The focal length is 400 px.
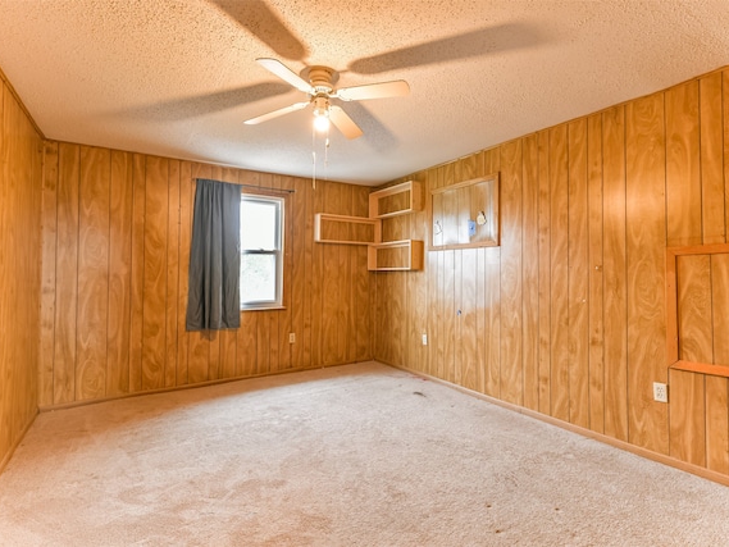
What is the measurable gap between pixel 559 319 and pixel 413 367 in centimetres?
200

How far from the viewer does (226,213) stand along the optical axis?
4327mm

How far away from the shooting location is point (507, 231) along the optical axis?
3.52 m

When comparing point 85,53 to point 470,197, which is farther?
point 470,197

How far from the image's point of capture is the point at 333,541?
5.79 ft

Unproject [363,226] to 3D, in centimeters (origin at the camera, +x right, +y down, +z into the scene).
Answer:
(-1, -62, 522)

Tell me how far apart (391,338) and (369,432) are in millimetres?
2147

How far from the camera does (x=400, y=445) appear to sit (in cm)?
274

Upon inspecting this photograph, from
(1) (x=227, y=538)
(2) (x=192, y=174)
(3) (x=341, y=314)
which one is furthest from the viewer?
(3) (x=341, y=314)

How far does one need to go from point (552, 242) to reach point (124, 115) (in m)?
3.43

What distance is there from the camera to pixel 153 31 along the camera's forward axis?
1.97 m

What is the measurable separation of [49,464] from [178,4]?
272cm

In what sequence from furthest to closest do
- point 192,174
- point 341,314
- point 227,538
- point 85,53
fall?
point 341,314 → point 192,174 → point 85,53 → point 227,538

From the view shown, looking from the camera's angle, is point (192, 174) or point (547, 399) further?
point (192, 174)

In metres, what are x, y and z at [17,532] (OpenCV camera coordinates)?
(-1.58, 1.18, 1.84)

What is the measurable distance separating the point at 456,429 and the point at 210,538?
6.05ft

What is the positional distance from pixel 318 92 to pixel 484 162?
80.6 inches

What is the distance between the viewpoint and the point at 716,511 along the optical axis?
6.41 feet

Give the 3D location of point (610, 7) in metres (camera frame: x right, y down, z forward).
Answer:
(1.09, -1.18, 1.74)

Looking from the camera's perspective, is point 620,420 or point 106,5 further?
point 620,420

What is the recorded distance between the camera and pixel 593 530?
1819 mm

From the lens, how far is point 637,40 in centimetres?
197

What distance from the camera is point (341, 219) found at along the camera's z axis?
501cm
